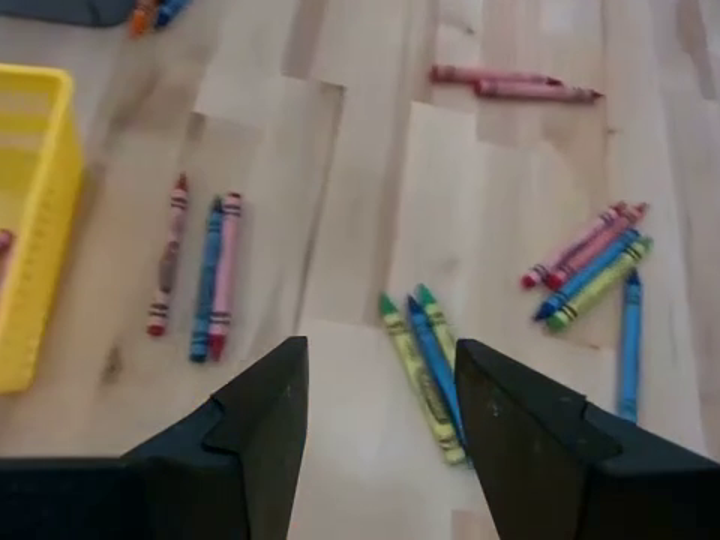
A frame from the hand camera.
Measured from the camera, point column 171, row 107 is 28.8 cm away.
The distance from the camera to point column 651, row 231 is 30.7 cm.
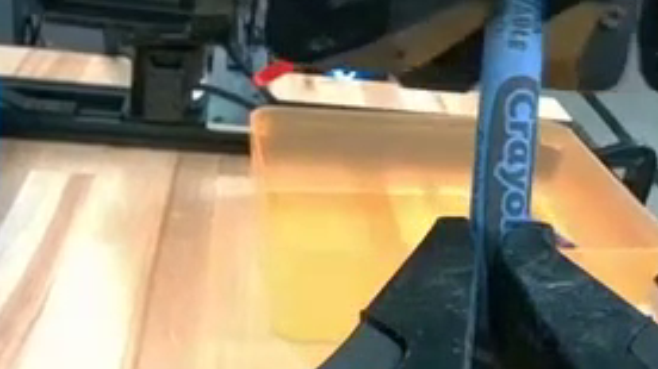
Measured from the camera, point column 20, row 296 is 46.7 cm away.
The distance from the camera to point column 15, row 155 is 60.3 cm.
